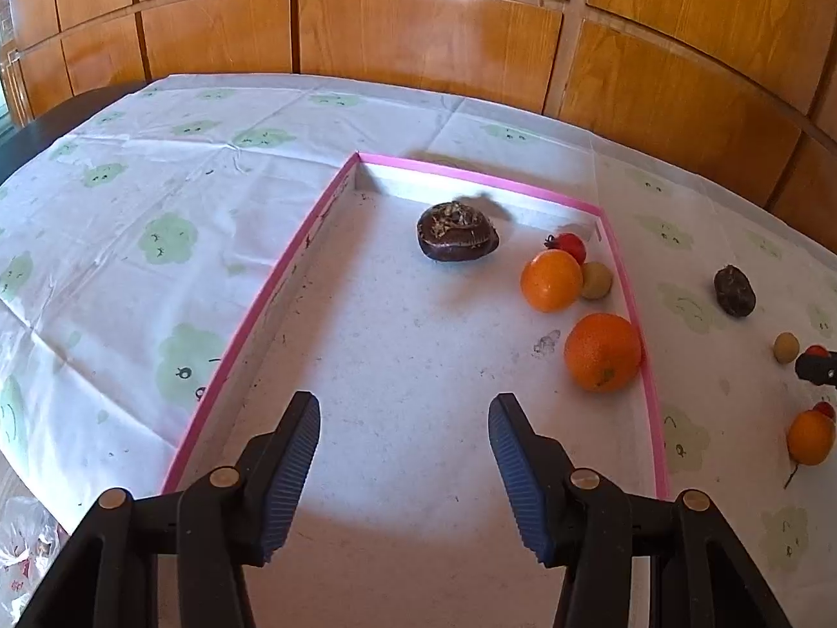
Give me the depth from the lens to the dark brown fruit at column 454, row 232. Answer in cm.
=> about 22.6 centimeters
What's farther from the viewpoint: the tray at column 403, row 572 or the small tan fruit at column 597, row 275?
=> the small tan fruit
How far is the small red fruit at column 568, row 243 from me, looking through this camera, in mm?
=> about 233 millimeters
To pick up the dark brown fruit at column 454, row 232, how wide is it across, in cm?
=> about 4.7 centimeters
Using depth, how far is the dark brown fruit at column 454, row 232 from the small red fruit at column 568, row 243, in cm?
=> about 7.5 centimeters
